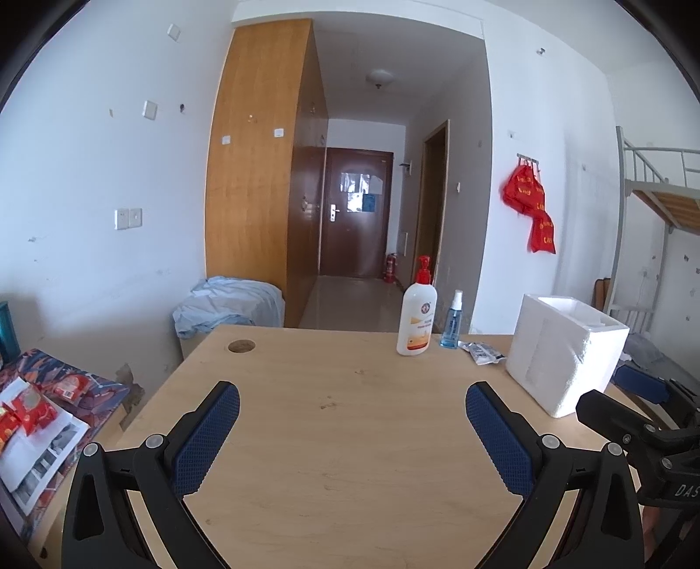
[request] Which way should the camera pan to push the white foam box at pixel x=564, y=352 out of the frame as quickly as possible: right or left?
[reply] left
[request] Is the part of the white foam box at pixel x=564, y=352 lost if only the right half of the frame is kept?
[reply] no
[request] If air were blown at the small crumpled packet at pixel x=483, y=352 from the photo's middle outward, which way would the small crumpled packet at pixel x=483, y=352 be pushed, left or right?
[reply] right
